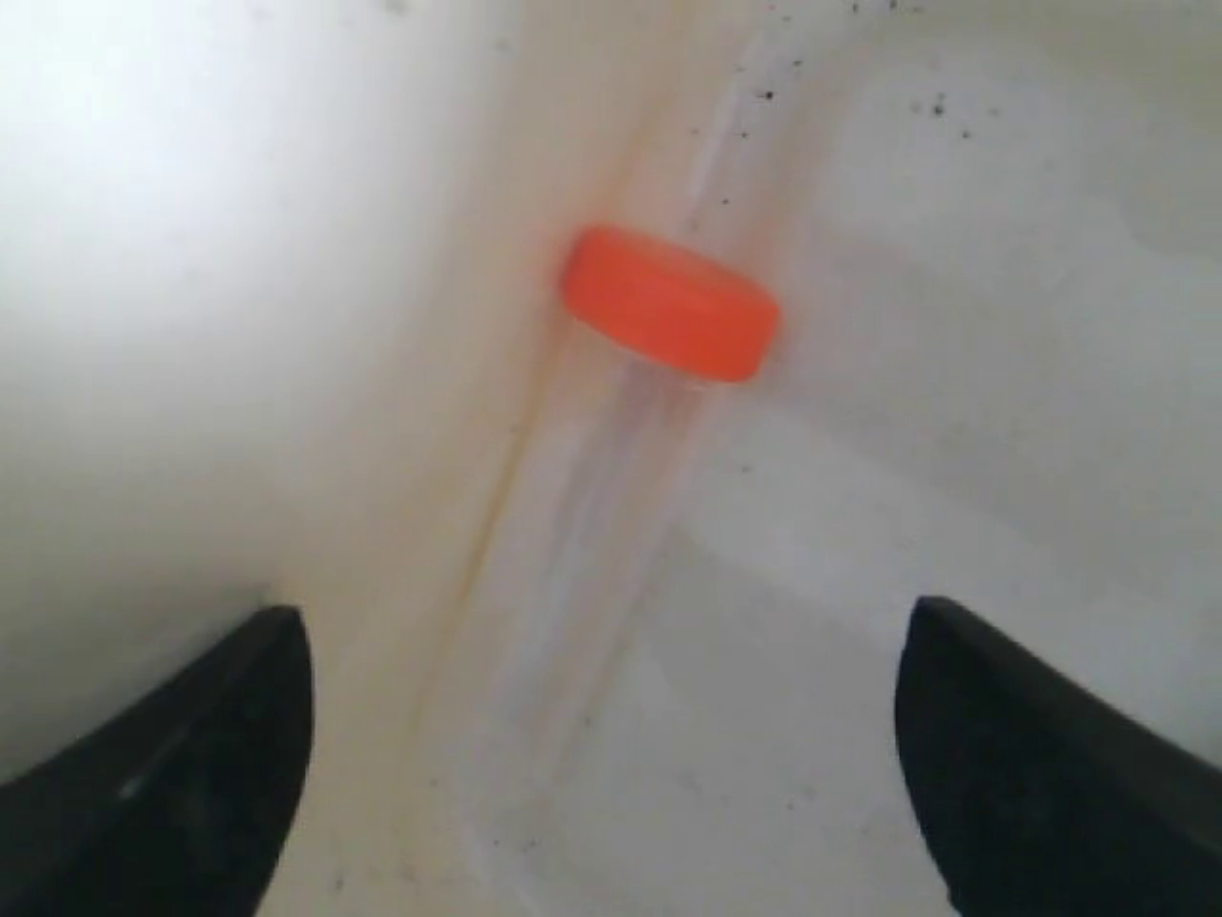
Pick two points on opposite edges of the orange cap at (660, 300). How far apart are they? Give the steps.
Real size ≈ 3.4 cm
Edges: (571, 255), (764, 352)
Apparent size = √((764 - 571)² + (352 - 255)²) = 216 px
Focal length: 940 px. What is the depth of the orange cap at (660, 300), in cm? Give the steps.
Depth = focal length · real size / apparent size = 940 · 3.4 / 216 = 14.8 cm
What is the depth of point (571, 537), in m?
0.178
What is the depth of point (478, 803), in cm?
19.5
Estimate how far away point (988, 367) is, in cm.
15.0
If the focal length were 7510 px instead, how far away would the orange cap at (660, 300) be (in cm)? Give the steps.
Depth = focal length · real size / apparent size = 7510 · 3.4 / 216 = 118.2 cm
